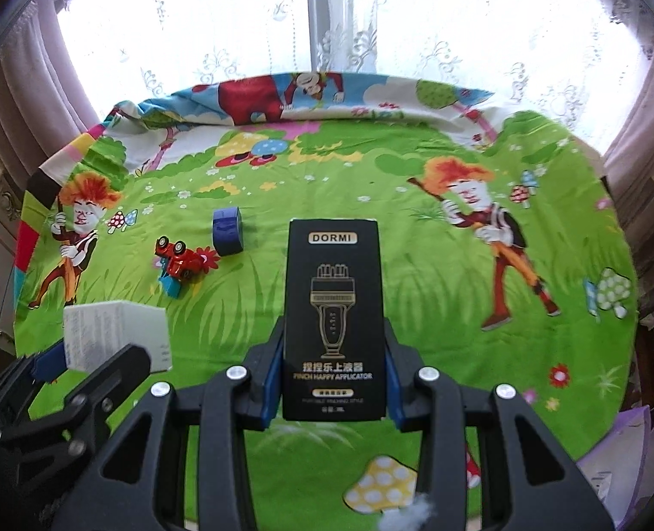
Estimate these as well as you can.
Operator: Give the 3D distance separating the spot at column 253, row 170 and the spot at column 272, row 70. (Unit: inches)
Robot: 13.7 inches.
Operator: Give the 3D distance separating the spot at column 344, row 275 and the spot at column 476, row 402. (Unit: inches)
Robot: 2.7 inches.
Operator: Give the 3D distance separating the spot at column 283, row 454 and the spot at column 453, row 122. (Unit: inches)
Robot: 21.0 inches.
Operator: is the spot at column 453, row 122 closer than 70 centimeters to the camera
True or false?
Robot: True.
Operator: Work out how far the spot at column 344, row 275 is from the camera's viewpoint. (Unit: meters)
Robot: 0.102 meters.
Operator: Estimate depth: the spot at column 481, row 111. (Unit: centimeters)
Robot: 35.1 centimeters.
